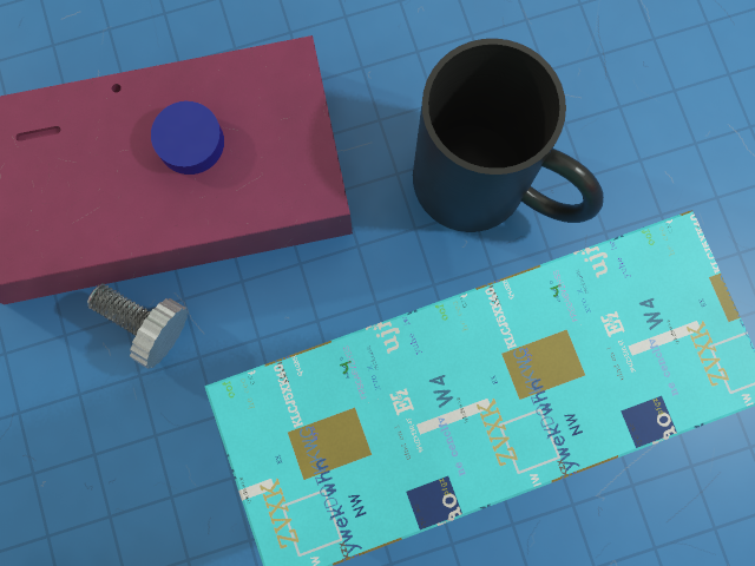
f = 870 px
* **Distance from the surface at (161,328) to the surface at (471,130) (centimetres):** 21 centimetres
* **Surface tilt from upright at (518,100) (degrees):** 0°
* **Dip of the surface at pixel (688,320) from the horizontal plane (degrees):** 0°
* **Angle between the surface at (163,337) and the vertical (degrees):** 1°
